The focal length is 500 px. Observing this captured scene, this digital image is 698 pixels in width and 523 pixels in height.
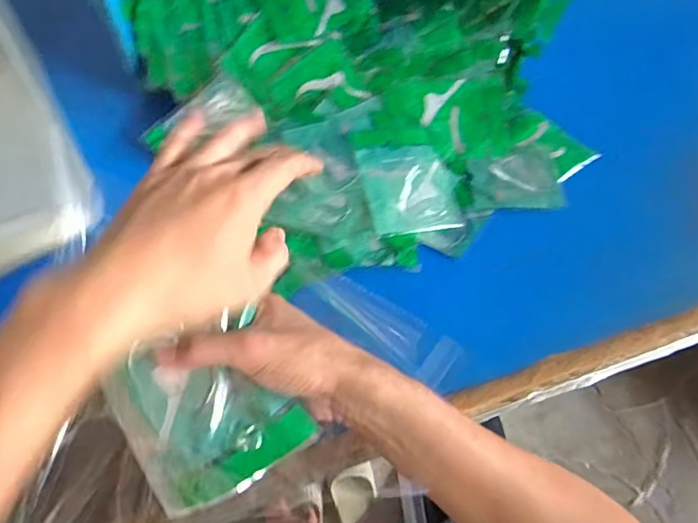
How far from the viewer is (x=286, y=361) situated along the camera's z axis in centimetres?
31.2

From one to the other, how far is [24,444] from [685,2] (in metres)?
1.59

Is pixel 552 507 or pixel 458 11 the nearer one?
pixel 552 507

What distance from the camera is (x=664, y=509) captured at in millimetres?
1062

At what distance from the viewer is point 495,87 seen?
2.027 ft

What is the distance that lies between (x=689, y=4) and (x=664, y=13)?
78 mm

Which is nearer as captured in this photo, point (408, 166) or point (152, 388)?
point (152, 388)

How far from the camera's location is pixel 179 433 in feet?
1.03

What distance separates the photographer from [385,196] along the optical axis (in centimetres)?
53.6

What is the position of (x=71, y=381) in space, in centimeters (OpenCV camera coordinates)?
(-12.1, 5.2, 21.4)

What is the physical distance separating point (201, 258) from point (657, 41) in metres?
1.58

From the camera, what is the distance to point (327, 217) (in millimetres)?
532

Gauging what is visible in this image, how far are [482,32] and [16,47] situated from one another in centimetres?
61.5

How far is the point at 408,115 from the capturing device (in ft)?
1.99

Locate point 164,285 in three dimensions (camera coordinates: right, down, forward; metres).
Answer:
(-0.090, 0.012, 0.240)

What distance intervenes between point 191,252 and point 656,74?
1577 millimetres

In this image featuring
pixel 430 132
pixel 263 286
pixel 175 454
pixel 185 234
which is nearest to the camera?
pixel 185 234

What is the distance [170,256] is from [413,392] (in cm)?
17.4

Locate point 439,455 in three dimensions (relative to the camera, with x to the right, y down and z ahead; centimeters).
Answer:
(5.7, 12.4, 31.6)

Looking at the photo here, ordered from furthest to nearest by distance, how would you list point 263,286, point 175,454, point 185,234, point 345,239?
point 345,239 → point 175,454 → point 263,286 → point 185,234

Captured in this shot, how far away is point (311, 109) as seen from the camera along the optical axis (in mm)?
597

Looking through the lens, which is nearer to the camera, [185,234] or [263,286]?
[185,234]

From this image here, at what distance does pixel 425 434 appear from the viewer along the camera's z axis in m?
0.32
